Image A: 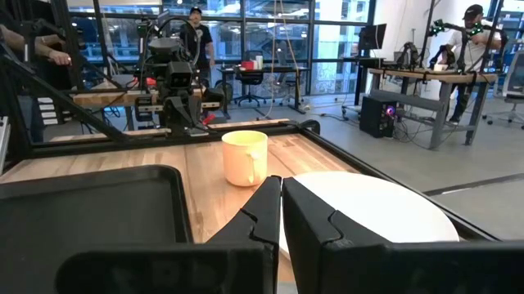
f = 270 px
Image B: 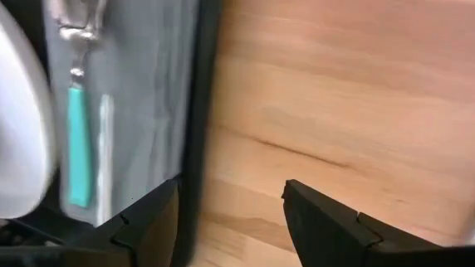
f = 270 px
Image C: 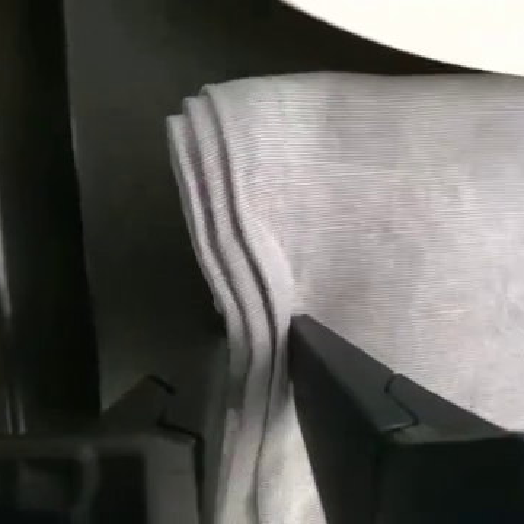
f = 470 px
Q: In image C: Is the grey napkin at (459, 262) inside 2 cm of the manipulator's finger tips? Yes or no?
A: no
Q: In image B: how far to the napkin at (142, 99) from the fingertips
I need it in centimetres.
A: Looks like 11.5 cm.
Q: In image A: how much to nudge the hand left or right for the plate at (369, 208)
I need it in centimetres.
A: It's 16.8 cm right.
